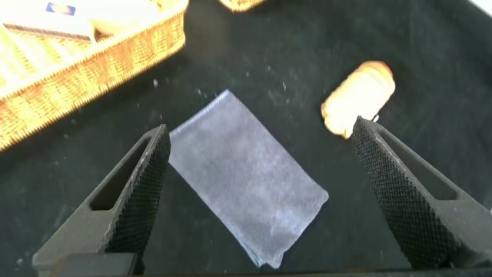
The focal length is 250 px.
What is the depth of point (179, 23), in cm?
30.4
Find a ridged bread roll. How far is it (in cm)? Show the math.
Pixel: (357, 99)
Endpoints: (342, 82), (375, 115)
Apparent size = √((375 - 342)² + (115 - 82)²) = 47 px
Real size ≈ 6.5 cm
Distance = focal length · real size / apparent size = 250 · 6.5 / 47 = 34.6 cm
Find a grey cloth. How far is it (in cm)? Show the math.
Pixel: (248, 180)
Endpoints: (188, 120), (298, 236)
Apparent size = √((298 - 188)² + (236 - 120)²) = 160 px
Real size ≈ 17.9 cm
Distance = focal length · real size / apparent size = 250 · 17.9 / 160 = 28.0 cm
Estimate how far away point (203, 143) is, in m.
0.287
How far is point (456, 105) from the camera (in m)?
0.421
